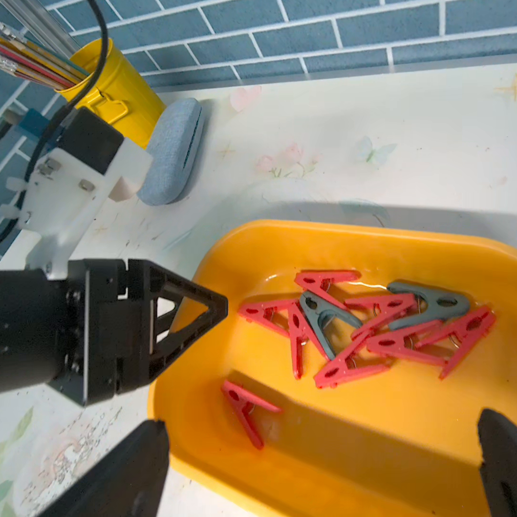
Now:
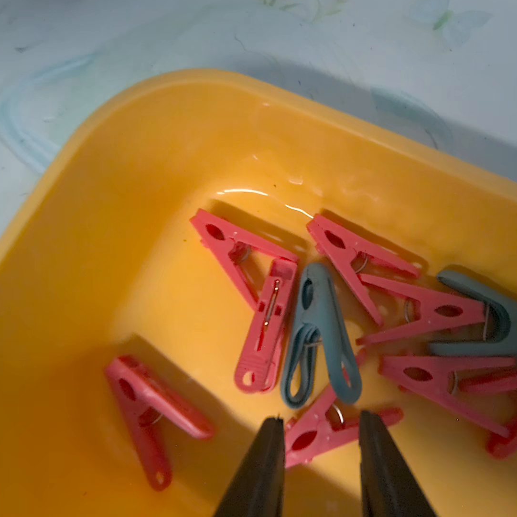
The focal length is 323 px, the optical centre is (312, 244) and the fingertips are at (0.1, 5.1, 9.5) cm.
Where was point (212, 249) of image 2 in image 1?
[254, 319]
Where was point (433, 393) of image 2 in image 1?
[397, 350]
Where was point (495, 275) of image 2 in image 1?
[417, 278]
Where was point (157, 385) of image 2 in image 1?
[248, 390]
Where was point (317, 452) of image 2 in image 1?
[339, 380]
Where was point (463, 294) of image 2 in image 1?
[401, 292]
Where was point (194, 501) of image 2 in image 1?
[279, 453]
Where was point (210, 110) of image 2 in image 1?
[253, 240]
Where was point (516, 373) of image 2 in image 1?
[441, 327]
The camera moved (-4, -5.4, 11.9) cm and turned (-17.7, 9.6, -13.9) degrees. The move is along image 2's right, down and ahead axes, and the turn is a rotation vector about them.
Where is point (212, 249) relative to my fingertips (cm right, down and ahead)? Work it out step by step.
In image 1: (254, 319)
Lens distortion: small, but non-square pixels can throw off triangulation
Estimated depth ~ 15.8 cm
Right of the camera = (x - centre x) * depth / focal length = (212 - 312) * 15.8 / 323 = -4.9 cm
Down from the camera = (y - centre y) * depth / focal length = (249 - 244) * 15.8 / 323 = 0.2 cm
Offset = (right, down, depth) - fingertips = (-4.9, 0.2, 15.8) - (0.1, 5.1, 9.5) = (-5.0, -4.9, 6.3) cm
Would the fingertips close on that exact spot? no
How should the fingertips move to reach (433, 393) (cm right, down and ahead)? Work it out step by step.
In image 1: (397, 350)
Lens distortion: small
Corrected for the turn = (397, 350) rotated by (17.7, -9.6, 13.9) degrees = (324, 256)
Parallax in y = 256 - 393 = -137 px
Pixels from centre = 256 - 244 = 12 px
Depth = (focal length * move down - pixels from centre * move ahead) / parallax = (323 * (-5.4) - 12 * 11.9) / (-137) = (-1744.2 - 142.8) / (-137) = -1887 / (-137) = 13.8 cm
Right of the camera ~ 5.1 cm
Down from the camera ~ 5.9 cm
Offset = (right, down, depth) - fingertips = (5.1, 5.9, 13.8) - (0.1, 5.1, 9.5) = (5.0, 0.8, 4.3) cm
Would the fingertips close on that exact spot? no
